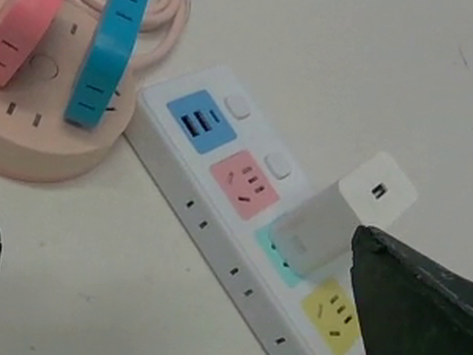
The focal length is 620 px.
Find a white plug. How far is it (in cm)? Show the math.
Pixel: (374, 194)
Edge pixels: (280, 255), (405, 176)
Size in the image = √((405 − 280)² + (255 − 176)²) = 148 px
Physical size ≈ 7.6 cm
Distance = focal length × physical size ÷ size in the image = 620 × 7.6 ÷ 148 = 31.8 cm
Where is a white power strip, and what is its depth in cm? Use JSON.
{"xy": [212, 152], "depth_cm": 33.2}
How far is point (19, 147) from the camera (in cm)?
27.9
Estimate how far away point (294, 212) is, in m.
0.311
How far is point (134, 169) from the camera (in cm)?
33.8
